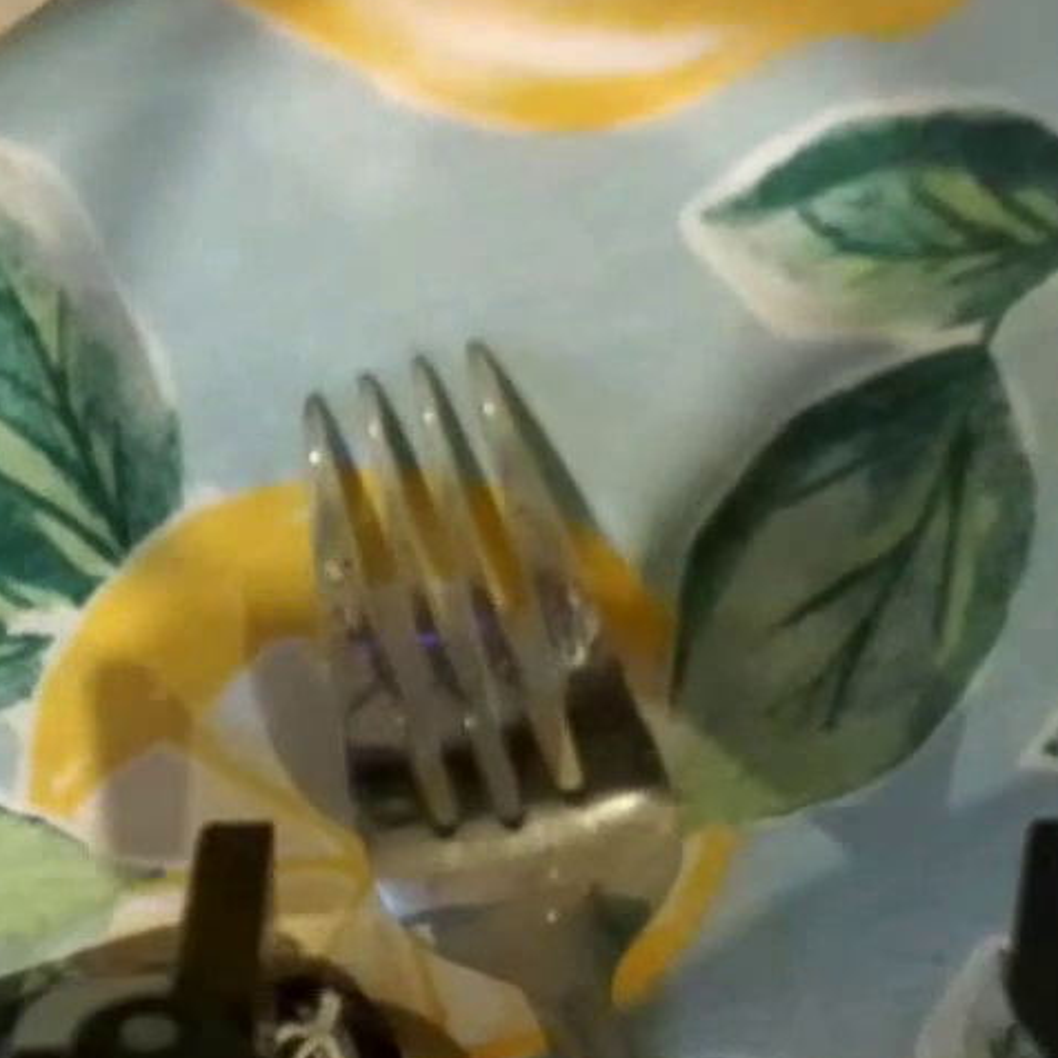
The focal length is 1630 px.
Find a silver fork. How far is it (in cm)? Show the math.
Position in the image: (516, 812)
Edges: (373, 870), (663, 769)
Span in pixels = √((663 − 373)² + (870 − 769)²) = 307 px
Actual span ≈ 3.0 cm
Depth = focal length × actual span / span in pixels = 1630 × 3.0 / 307 = 15.9 cm
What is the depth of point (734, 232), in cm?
14.9
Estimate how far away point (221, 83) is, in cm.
14.4
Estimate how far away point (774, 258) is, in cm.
15.0
